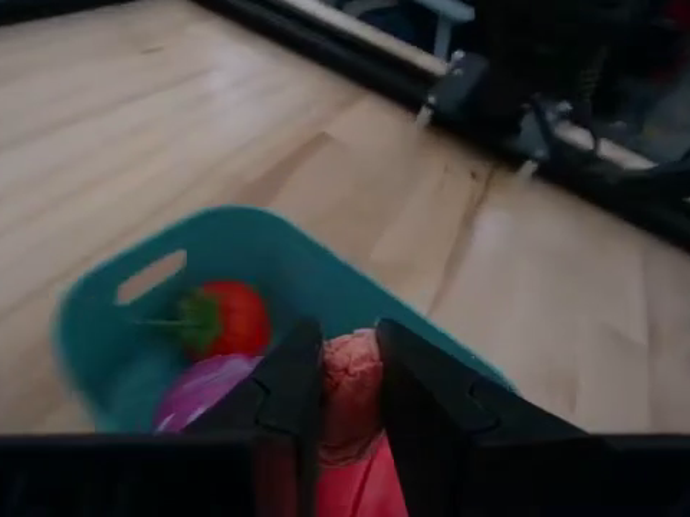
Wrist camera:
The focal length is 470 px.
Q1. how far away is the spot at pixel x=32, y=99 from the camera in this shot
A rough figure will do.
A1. Its depth is about 0.29 m.

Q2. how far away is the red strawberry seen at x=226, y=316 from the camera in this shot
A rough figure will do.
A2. Its depth is about 0.18 m.

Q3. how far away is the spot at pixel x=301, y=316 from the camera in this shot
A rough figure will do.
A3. Its depth is about 0.21 m.

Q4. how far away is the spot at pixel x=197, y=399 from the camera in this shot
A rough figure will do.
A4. Its depth is about 0.15 m.

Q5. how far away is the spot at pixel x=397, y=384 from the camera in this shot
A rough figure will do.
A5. Its depth is about 0.09 m.

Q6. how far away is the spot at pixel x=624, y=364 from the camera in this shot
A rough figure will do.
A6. Its depth is about 0.31 m.

